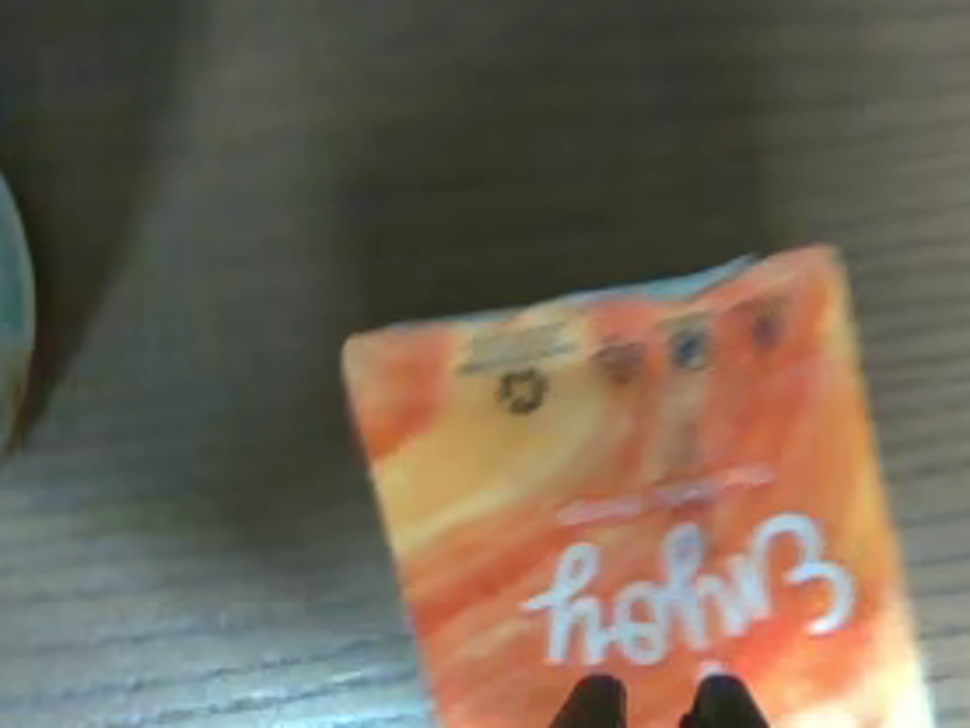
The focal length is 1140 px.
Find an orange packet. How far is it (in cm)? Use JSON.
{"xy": [649, 579], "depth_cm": 10.9}
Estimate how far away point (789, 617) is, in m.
0.112
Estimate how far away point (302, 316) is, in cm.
13.1
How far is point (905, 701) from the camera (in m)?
0.114
